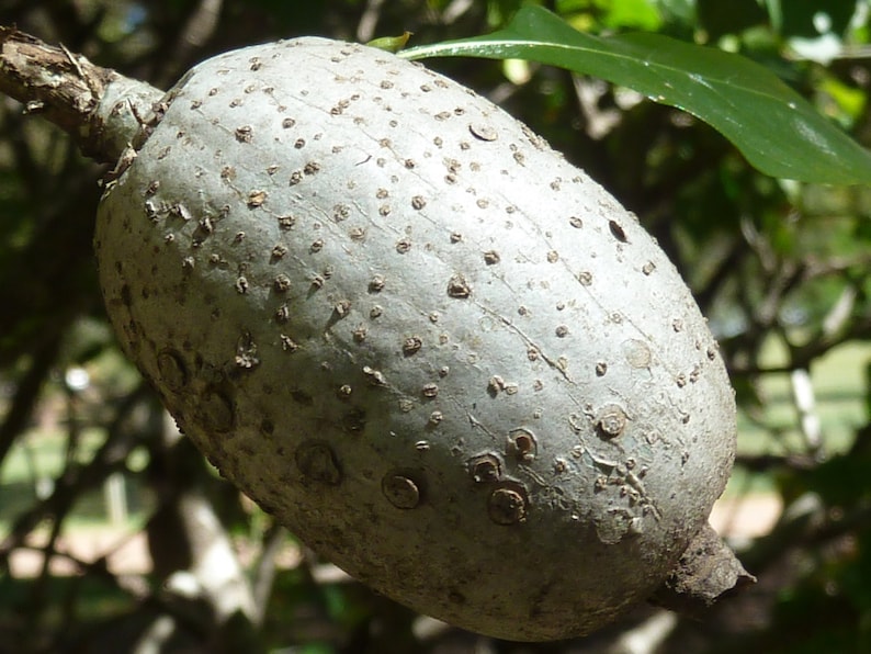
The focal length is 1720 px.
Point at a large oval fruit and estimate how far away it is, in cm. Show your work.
Position in the image: (416, 337)
Endpoints: (161, 122), (679, 552)
Apparent size = sqrt((679 - 161)**2 + (552 - 122)**2) = 673 px
Physical size ~ 9.0 cm
Depth = focal length * physical size / apparent size = 1720 * 9.0 / 673 = 23.0 cm
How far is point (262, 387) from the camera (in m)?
0.225
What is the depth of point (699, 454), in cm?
23.7
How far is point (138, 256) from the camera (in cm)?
23.7
